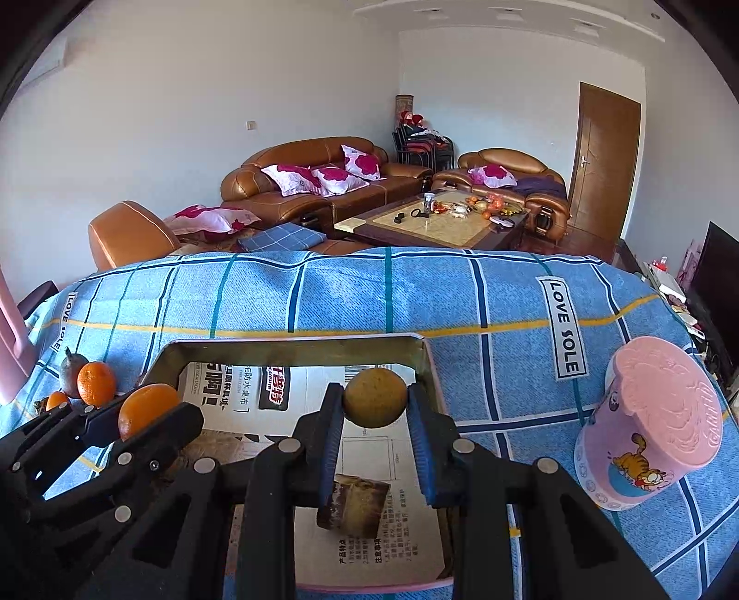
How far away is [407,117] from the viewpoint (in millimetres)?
3102

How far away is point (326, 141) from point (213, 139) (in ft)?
3.900

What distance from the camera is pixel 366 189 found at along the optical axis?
232.8cm

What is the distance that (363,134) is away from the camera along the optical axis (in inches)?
122.36

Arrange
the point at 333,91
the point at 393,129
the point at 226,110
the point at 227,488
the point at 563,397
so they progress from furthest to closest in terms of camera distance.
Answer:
1. the point at 393,129
2. the point at 333,91
3. the point at 226,110
4. the point at 563,397
5. the point at 227,488

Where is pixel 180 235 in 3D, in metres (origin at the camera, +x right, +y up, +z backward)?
(-0.867, 0.371, -1.032)

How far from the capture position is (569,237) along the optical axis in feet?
8.824

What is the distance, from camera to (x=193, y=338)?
225 mm

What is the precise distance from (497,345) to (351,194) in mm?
2252

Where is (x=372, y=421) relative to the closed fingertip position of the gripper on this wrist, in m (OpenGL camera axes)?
(-0.001, -0.007, 0.016)

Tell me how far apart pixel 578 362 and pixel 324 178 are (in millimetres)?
2370

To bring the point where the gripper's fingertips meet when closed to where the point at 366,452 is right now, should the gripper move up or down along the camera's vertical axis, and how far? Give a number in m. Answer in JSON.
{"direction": "down", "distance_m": 0.049}

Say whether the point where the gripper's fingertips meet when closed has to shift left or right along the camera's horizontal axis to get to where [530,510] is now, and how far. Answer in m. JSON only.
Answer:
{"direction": "right", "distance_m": 0.043}

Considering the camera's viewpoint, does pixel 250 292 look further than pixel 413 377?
Yes

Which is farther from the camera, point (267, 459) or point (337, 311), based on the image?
point (337, 311)

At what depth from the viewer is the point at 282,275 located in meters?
0.251

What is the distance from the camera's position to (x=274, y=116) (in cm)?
211.1

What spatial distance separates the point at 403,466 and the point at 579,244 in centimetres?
354.9

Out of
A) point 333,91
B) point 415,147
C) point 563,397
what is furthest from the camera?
point 415,147

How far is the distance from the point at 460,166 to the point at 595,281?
3.536 meters

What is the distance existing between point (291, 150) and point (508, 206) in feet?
6.376

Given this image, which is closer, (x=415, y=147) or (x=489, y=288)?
(x=489, y=288)

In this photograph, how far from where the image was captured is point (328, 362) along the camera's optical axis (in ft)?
0.679

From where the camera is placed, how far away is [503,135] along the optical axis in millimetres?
2912

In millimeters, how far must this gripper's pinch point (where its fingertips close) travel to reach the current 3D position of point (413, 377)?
84

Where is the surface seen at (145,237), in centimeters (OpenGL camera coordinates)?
(-85.6, 30.2, -78.2)

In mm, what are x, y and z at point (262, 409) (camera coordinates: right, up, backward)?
(-81, -67, -189)
